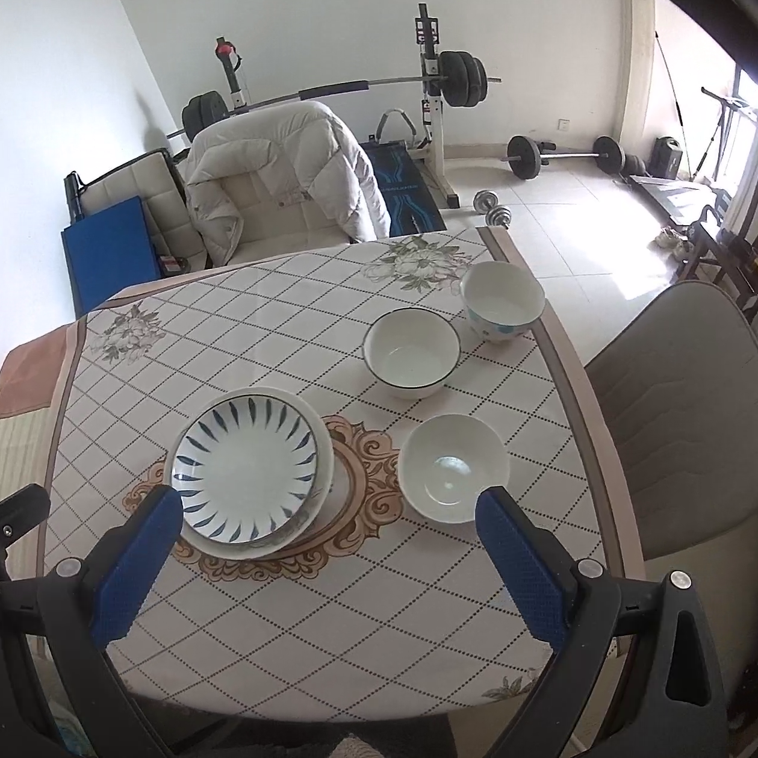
Width-wise, the plain white bowl at 412,348 comes in at 11.0 centimetres.
For the larger white plate at 298,522 versus the plain white bowl at 412,348, the deeper object is the plain white bowl.
